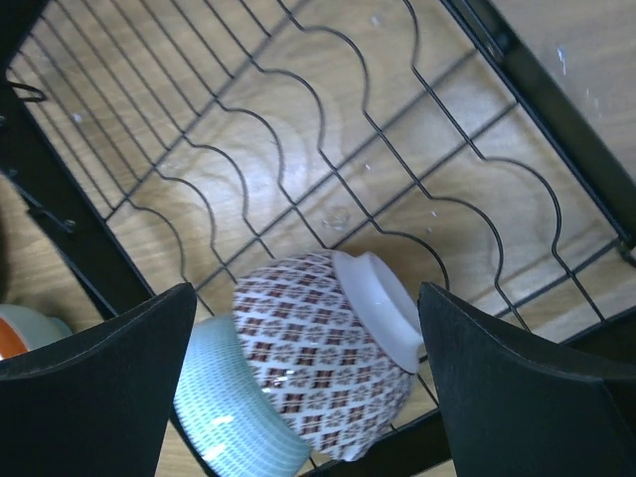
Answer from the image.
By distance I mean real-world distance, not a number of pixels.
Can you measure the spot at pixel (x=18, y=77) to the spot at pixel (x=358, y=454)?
16.1 inches
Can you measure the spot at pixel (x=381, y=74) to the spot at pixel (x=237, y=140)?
4.4 inches
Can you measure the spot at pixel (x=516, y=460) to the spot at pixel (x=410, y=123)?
8.1 inches
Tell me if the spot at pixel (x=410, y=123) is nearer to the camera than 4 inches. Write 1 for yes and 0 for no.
0
